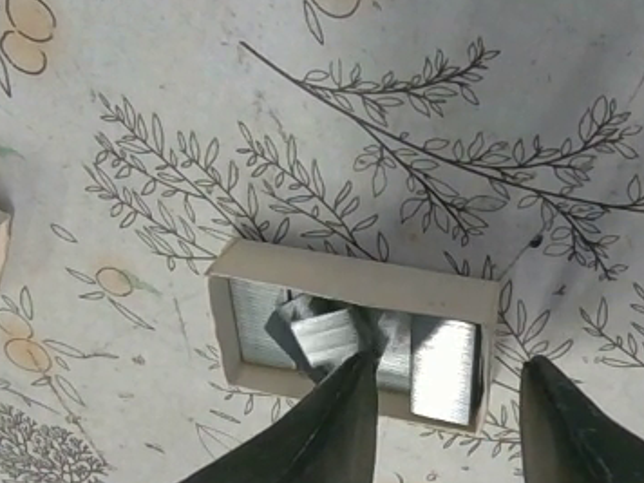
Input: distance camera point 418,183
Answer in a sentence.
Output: Looking through the camera, point 418,183 is about 14.2 cm away.
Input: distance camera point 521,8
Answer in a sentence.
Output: Looking through the camera, point 521,8 is about 11.9 cm away.
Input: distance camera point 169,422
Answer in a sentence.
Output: Looking through the camera, point 169,422 is about 20.6 cm away.
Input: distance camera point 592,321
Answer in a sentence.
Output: Looking through the camera, point 592,321 is about 14.5 cm away.
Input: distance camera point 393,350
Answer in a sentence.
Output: Looking through the camera, point 393,350 is about 15.4 cm away.
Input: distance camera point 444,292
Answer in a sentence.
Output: Looking through the camera, point 444,292 is about 14.8 cm away.
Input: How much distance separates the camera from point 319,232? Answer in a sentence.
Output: Looking through the camera, point 319,232 is about 15.6 cm away.
